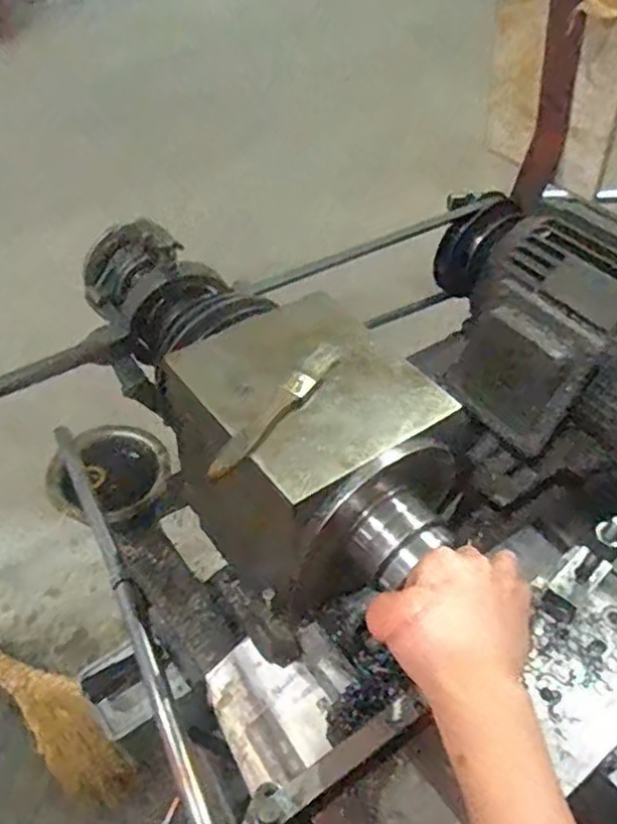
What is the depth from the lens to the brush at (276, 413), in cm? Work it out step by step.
Opposite edges: (338, 346), (212, 479)
True size parallel to the image plane: about 13.3 cm
Size in pixels = sqrt((338 - 212)^2 + (479 - 346)^2) = 183 px
Focal length: about 670 px
Distance = focal length * true size / size in pixels = 670 * 13.3 / 183 = 48.7 cm
